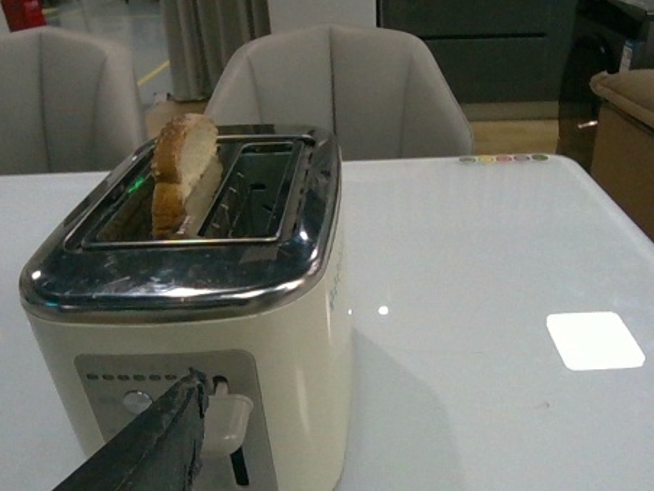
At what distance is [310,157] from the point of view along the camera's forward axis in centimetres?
40.2

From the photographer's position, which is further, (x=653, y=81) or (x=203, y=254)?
(x=653, y=81)

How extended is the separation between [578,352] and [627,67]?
1.567 m

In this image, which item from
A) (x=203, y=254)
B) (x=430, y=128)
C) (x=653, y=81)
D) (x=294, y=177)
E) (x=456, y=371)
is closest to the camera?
(x=203, y=254)

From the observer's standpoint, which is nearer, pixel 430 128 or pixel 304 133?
pixel 304 133

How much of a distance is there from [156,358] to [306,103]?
84.7 cm

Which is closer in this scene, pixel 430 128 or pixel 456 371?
pixel 456 371

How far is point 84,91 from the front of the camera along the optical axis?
105.0 cm

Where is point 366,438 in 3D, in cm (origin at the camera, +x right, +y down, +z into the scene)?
(3.0, 14.2, 42.2)

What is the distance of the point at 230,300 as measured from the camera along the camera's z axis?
0.256 m

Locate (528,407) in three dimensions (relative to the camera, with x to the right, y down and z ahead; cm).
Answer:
(15.7, 12.6, 43.5)

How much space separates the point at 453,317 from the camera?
53.7 centimetres

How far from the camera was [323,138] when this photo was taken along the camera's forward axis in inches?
16.98

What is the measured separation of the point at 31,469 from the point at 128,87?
771 millimetres

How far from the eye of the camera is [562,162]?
2.739ft

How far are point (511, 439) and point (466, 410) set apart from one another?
1.60 inches

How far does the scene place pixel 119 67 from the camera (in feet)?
3.438

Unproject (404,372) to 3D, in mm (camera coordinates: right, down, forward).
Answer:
(65, 107, 478)

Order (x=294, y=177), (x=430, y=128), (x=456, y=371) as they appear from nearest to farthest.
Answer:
(x=294, y=177), (x=456, y=371), (x=430, y=128)

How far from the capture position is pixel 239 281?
263 mm

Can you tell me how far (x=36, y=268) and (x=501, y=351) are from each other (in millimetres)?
367

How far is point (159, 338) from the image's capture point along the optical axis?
260 millimetres

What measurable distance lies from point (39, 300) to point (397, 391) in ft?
0.930
